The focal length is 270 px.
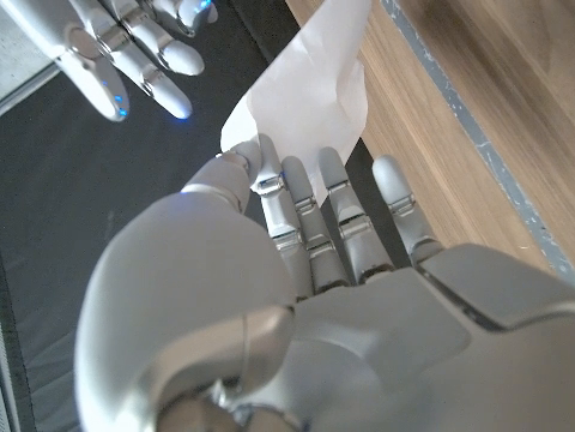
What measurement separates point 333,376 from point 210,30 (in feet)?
2.510

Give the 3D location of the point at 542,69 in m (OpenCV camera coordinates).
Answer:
(0.162, -0.086, 0.166)

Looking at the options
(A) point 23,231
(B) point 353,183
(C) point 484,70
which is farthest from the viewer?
(A) point 23,231

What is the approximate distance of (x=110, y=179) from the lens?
62.5 cm

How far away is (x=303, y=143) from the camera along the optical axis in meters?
0.163

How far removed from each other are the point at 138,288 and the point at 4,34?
104.5 cm

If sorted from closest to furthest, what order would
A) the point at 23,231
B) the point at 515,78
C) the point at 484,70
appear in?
1. the point at 515,78
2. the point at 484,70
3. the point at 23,231

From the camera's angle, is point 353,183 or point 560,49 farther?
point 353,183

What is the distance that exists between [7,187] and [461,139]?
96.2 cm

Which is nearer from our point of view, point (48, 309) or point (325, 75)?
point (325, 75)

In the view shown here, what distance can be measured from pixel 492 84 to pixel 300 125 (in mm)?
164

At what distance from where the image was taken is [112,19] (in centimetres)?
16.7

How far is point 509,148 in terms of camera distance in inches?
8.42

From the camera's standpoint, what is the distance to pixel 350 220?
13.4 centimetres

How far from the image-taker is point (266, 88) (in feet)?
0.477

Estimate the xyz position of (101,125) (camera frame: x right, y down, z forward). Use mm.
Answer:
(-447, -199, 662)

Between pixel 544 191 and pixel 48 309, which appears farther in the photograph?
pixel 48 309

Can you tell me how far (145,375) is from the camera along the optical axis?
4.1 cm

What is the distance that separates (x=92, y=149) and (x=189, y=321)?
2.523ft

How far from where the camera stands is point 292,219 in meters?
0.131

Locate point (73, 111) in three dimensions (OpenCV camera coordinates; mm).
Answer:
(-532, -239, 689)

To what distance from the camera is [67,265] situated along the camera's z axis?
60.2 cm

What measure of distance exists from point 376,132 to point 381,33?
15.5 cm
